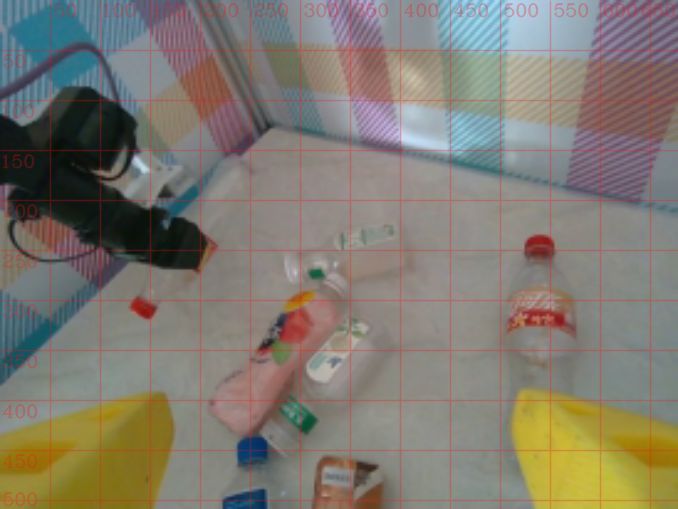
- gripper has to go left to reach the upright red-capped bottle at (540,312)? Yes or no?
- No.
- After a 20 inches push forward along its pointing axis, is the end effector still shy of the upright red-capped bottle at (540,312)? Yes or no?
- No.
